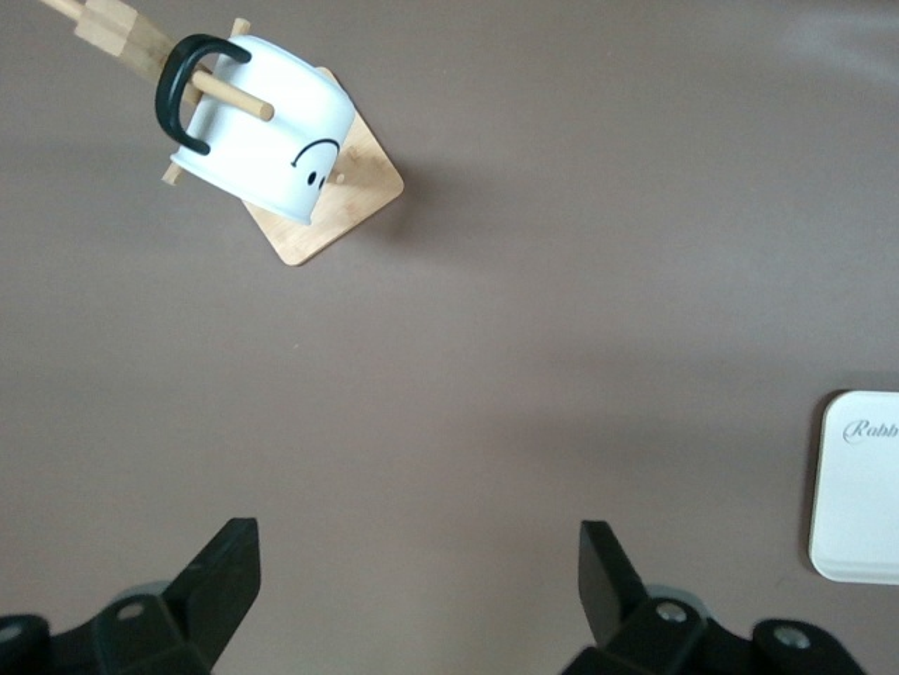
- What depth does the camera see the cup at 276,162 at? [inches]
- 12.7 inches
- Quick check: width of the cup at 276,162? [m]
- 0.107 meters
